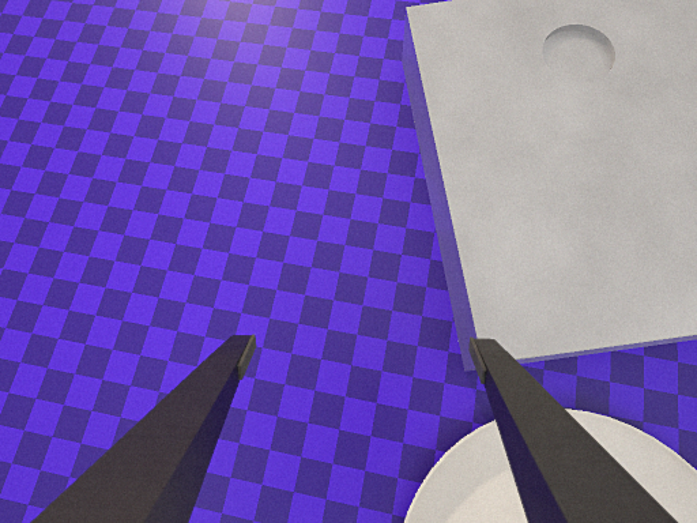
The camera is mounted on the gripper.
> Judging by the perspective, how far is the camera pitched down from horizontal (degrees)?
72
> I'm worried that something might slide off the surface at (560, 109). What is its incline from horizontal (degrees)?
0
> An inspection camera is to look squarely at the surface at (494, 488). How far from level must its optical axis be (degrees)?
90
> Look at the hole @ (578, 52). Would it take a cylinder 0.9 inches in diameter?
yep
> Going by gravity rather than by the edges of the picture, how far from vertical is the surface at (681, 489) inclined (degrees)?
69
